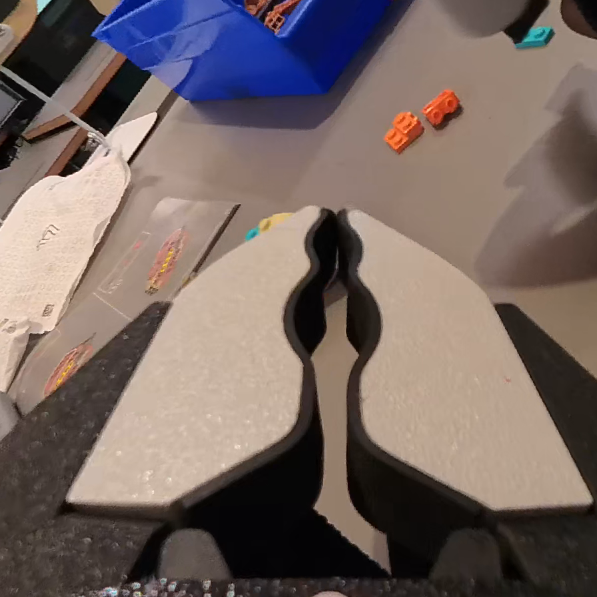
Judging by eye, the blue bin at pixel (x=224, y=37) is 33cm from the camera.
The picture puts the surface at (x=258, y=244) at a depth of 11cm.
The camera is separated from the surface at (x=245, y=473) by 7cm.
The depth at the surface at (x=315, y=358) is 22cm.
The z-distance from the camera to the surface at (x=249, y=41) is 32cm.
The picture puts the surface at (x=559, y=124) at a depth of 19cm.
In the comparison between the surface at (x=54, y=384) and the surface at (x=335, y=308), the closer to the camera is the surface at (x=335, y=308).
